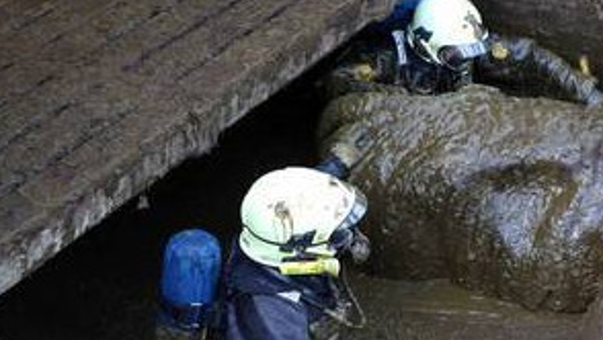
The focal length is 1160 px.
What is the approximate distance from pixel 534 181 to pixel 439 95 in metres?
0.66

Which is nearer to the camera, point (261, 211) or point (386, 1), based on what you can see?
point (261, 211)

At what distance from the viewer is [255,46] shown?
190 inches

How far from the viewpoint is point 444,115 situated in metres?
4.77

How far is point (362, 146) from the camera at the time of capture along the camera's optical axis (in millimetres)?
4870

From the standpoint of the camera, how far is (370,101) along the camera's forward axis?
16.3 ft

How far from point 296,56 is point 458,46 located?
0.87m

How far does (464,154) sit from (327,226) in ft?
2.94

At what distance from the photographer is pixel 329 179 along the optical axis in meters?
4.08

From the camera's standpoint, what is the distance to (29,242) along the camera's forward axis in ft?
12.9

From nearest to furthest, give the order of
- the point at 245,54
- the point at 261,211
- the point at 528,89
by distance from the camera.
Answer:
the point at 261,211 < the point at 245,54 < the point at 528,89

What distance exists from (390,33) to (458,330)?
5.42 ft

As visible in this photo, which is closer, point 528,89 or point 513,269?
point 513,269

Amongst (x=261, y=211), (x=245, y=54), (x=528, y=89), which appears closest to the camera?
(x=261, y=211)

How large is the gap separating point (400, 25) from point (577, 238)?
1.73 meters

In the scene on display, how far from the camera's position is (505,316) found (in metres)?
4.72

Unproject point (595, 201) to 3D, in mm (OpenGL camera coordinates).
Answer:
(1146, -125, -4441)

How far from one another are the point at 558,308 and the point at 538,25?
6.50 ft

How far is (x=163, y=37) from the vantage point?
4.96 metres

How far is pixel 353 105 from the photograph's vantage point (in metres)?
5.02

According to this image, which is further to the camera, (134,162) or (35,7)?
(35,7)

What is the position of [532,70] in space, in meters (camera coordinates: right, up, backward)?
(1.14, 0.50, -5.68)

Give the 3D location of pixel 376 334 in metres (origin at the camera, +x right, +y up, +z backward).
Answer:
(0.31, -0.68, -4.79)
